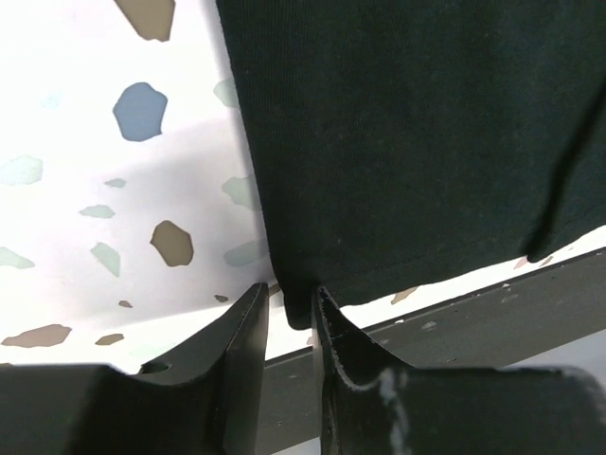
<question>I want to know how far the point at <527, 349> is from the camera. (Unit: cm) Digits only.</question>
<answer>27.9</answer>
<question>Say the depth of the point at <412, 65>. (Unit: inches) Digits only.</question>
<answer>4.1</answer>
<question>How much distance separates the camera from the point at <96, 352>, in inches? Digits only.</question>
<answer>5.7</answer>
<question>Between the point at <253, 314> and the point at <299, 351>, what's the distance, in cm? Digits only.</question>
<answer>8.2</answer>
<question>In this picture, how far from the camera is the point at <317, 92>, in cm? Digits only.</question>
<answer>10.1</answer>
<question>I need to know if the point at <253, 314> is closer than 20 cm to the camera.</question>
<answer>yes</answer>
